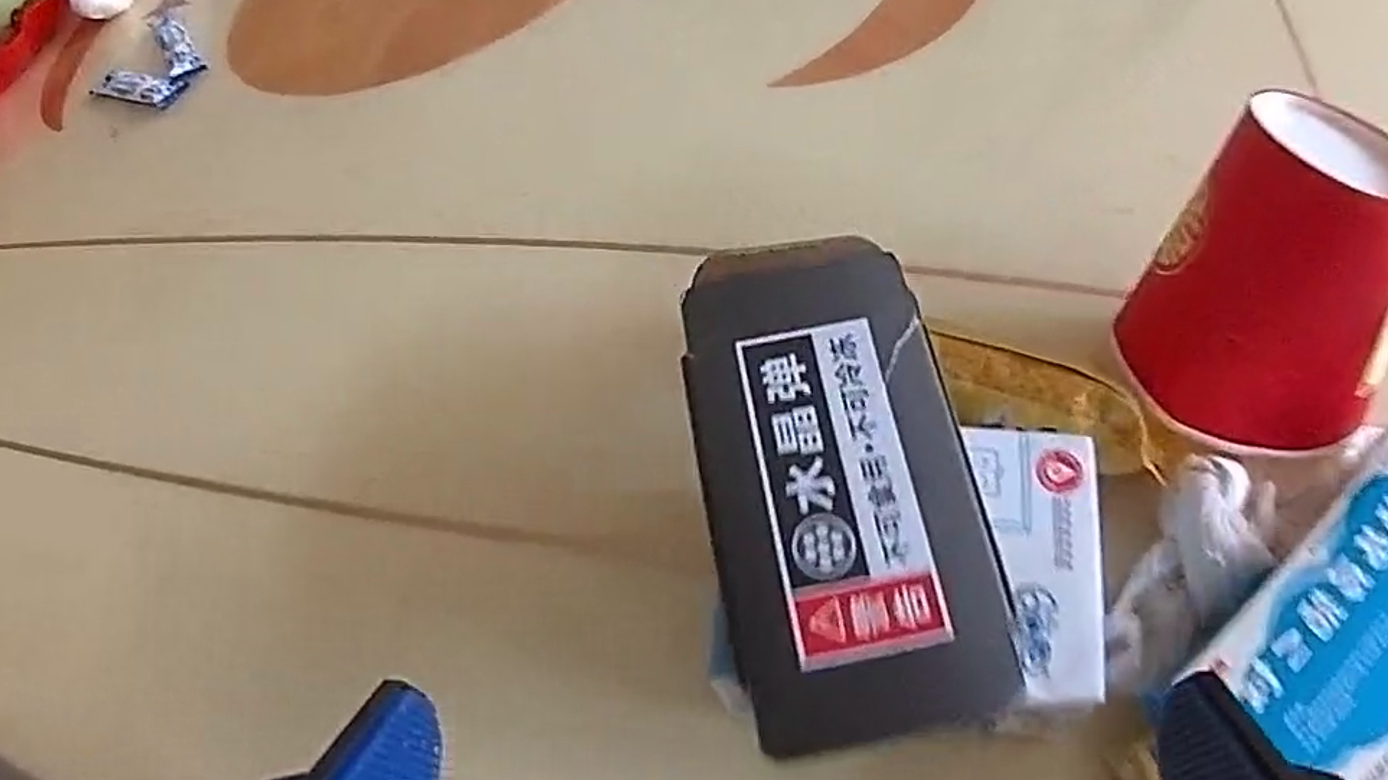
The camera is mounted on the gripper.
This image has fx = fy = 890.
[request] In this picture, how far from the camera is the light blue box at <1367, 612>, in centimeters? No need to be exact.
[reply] 18
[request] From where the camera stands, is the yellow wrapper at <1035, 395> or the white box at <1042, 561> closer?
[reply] white box
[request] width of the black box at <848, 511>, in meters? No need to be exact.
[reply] 0.05
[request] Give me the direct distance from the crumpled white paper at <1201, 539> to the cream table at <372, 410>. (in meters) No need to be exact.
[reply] 0.24
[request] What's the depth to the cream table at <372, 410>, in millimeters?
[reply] 256
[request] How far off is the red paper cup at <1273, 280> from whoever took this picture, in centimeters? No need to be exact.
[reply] 19
